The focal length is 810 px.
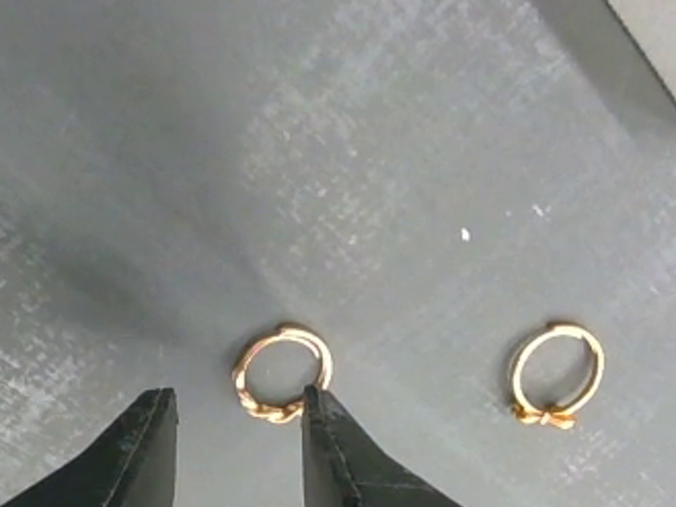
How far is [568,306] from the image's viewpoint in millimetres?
184

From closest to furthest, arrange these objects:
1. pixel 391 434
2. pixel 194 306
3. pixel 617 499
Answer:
pixel 194 306, pixel 391 434, pixel 617 499

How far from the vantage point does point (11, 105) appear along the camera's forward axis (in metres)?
0.137

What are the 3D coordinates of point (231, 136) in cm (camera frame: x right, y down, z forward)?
(-2.0, -2.2, 15.0)

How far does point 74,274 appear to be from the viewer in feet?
0.495

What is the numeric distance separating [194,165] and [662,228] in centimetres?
10.2

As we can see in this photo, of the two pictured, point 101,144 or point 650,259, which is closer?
point 101,144

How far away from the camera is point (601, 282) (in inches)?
7.22

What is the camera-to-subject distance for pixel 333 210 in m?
0.160

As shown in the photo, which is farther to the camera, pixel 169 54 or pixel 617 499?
pixel 617 499

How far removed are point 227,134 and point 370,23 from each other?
0.033 meters

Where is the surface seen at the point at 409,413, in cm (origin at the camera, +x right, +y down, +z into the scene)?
(1.6, 3.6, 18.4)

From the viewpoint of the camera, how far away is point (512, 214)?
0.563 ft

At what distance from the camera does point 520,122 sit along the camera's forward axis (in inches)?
6.47

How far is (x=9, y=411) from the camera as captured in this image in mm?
157

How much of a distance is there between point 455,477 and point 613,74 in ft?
0.314

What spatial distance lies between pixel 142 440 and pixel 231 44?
7.3 centimetres

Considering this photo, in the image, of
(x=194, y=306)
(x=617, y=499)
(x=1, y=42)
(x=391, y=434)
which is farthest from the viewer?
(x=617, y=499)

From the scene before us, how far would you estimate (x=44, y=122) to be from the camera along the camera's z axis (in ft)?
0.457

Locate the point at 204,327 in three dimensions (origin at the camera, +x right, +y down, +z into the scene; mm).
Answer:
(-27, 15, 162)

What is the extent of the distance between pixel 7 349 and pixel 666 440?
0.158 meters

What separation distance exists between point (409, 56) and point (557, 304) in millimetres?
66

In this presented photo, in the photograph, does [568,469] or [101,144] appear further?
[568,469]
